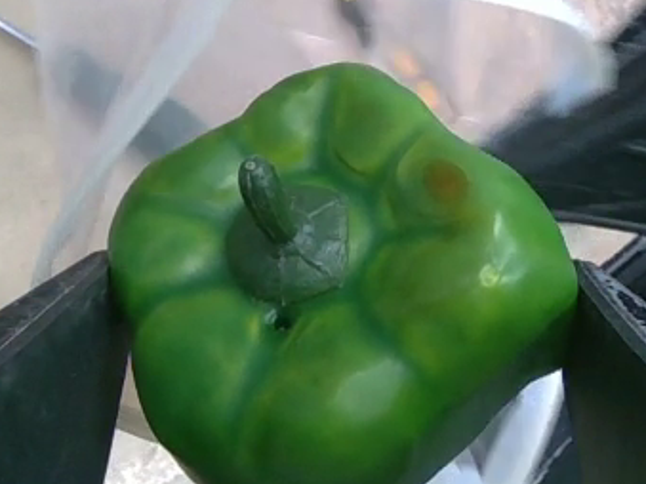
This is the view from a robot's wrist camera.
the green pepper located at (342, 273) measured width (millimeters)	63
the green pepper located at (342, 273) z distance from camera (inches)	4.8
